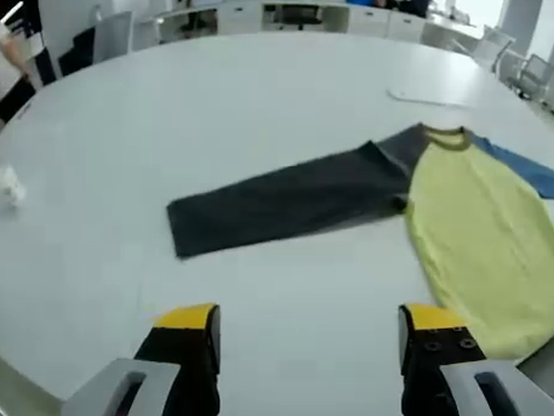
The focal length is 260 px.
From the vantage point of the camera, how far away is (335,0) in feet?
5.84

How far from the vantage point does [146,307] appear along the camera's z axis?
24.4 cm

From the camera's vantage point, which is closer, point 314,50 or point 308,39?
point 314,50

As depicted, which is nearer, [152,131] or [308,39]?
[152,131]

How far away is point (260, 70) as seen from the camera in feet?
1.96

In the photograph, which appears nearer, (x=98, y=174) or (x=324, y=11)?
(x=98, y=174)

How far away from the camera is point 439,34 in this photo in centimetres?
199.0

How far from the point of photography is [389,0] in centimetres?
170.4

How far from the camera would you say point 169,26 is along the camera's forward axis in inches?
92.38

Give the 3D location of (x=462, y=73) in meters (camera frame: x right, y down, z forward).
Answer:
(0.698, -0.518, 0.695)

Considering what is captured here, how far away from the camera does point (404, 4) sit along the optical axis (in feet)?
5.80

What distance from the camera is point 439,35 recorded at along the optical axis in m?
2.00

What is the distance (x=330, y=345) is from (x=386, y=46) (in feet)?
3.34

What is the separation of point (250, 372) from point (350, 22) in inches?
99.89

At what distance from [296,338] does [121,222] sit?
0.892ft

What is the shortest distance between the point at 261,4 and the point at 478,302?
2.46 metres

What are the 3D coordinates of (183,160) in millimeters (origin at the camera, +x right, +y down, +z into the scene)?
(-149, -73, 385)

